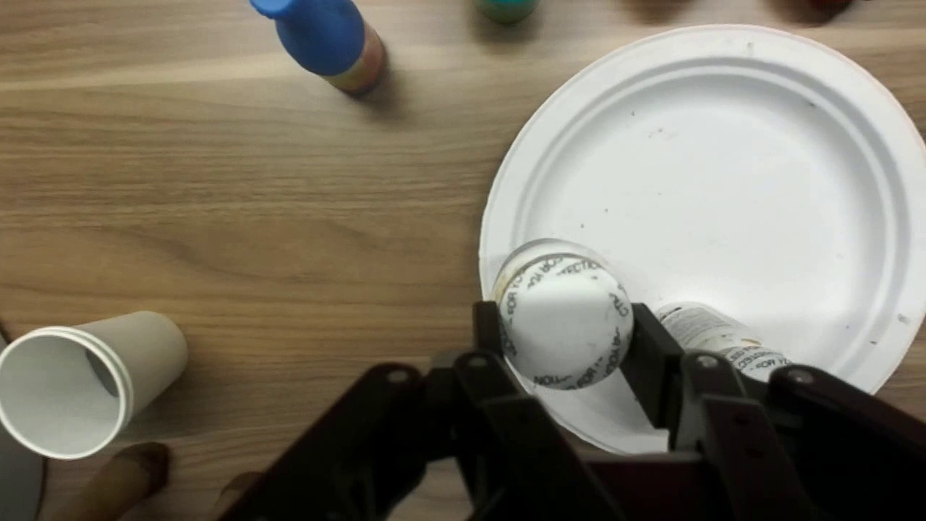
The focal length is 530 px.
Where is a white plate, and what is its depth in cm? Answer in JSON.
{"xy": [718, 158], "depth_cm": 27.0}
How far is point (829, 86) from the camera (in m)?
0.245
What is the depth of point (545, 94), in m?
0.271
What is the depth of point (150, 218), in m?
0.292
